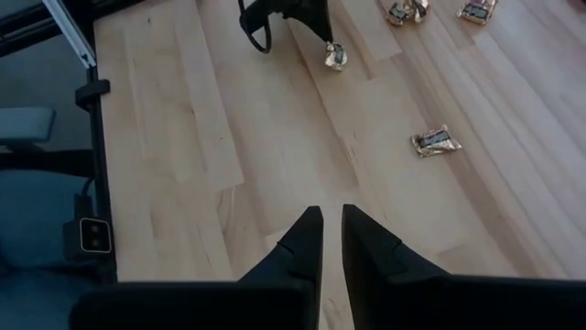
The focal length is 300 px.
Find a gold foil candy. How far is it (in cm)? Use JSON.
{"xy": [336, 56], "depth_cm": 42.9}
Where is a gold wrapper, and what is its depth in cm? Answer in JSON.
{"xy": [434, 142], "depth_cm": 36.6}
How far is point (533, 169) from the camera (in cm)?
34.8
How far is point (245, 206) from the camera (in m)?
0.388
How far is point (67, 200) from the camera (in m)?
0.677
